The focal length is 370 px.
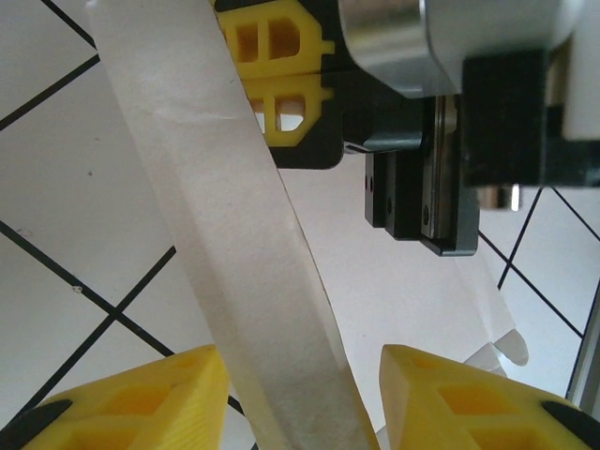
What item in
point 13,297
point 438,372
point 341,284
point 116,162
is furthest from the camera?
point 341,284

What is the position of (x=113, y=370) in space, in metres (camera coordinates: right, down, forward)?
(-0.088, 0.069, 0.176)

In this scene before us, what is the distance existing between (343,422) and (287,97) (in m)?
0.085

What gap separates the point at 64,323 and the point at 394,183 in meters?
0.161

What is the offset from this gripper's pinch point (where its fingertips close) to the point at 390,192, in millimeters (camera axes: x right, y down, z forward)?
(30, -46, 34)

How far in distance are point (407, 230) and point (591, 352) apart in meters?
0.300

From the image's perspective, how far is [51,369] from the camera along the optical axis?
0.546 ft

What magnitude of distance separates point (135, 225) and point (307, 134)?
12.6 cm

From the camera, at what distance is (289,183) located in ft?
0.761

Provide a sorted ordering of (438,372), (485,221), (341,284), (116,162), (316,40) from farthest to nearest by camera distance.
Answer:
(485,221)
(341,284)
(116,162)
(316,40)
(438,372)

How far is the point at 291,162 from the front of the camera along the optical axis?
0.356ft

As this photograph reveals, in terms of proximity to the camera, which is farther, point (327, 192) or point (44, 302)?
point (327, 192)

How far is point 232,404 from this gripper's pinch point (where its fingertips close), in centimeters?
12.1

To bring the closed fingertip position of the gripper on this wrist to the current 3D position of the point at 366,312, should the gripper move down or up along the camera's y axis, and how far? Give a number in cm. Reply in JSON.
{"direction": "down", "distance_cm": 2.0}

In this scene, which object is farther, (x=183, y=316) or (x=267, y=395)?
(x=183, y=316)

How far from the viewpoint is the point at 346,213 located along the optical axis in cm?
24.4

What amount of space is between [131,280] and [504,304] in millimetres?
263

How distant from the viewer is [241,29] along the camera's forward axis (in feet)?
0.348

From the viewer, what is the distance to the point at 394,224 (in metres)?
0.123

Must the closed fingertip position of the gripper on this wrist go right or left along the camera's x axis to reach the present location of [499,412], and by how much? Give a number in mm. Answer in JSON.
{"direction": "right", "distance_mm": 34}

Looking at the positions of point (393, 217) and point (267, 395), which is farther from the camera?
point (393, 217)

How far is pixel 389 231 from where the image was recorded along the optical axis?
131mm

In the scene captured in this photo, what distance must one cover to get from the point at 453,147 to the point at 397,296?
0.161 m

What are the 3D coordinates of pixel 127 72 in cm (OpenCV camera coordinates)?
(-3.4, -3.1, 7.4)

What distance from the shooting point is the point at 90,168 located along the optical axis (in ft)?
0.621

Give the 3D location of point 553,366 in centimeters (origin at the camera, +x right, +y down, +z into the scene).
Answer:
(20.2, 11.0, 29.0)

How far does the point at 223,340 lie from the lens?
0.078m
